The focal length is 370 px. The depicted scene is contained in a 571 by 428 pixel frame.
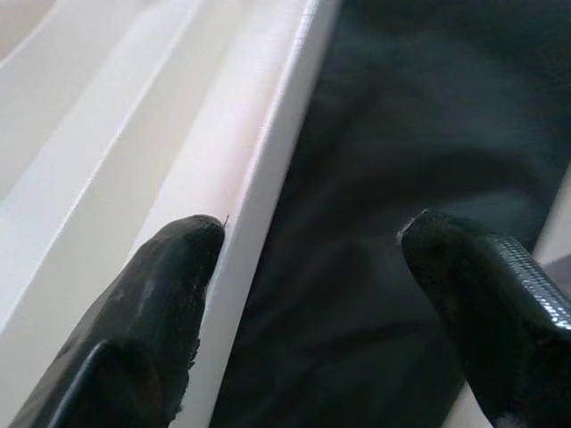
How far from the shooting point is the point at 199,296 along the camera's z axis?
0.08 meters

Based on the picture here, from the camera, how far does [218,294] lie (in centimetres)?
10.0

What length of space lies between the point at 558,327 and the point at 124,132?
183 mm

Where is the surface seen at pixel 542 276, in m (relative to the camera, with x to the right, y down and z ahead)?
(0.044, 0.011, 0.062)

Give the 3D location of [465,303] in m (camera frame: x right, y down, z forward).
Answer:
(0.036, 0.019, 0.072)

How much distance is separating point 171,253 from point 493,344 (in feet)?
0.21

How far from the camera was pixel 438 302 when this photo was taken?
0.08 metres

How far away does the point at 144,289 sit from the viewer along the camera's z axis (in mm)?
63

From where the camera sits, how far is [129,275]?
6.7cm

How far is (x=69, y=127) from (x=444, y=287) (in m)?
0.19

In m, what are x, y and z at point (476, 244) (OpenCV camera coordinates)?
(0.037, 0.007, 0.069)

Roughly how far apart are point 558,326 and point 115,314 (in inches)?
2.76

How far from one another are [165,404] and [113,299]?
21 millimetres

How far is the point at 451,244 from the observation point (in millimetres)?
76

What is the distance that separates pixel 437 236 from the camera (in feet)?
0.27

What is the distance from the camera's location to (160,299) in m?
0.06

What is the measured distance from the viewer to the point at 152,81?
0.19m
